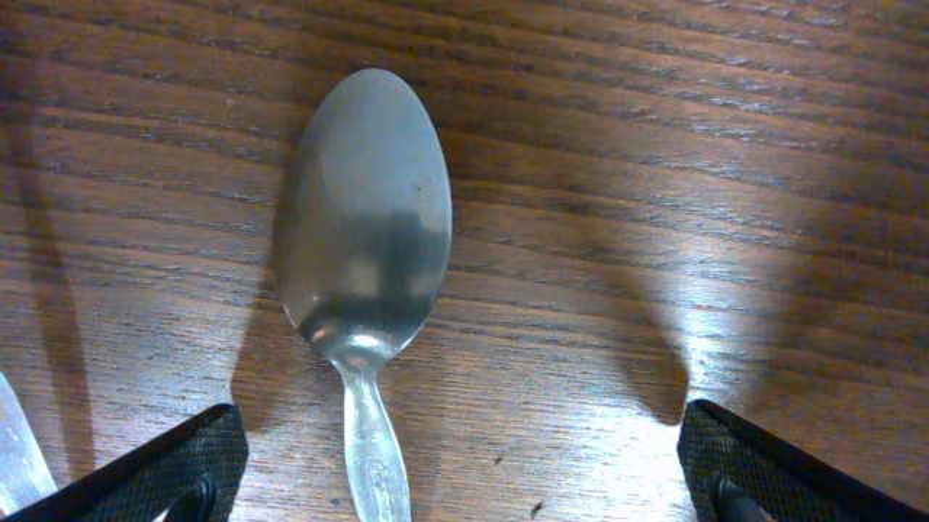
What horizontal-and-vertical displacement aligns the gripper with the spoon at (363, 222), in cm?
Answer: 1.5 to the left and 4.5 up
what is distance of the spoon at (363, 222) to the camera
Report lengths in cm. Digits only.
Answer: 7.4
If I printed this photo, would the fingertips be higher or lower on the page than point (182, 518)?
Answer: higher
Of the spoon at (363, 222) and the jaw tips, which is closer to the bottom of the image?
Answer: the jaw tips
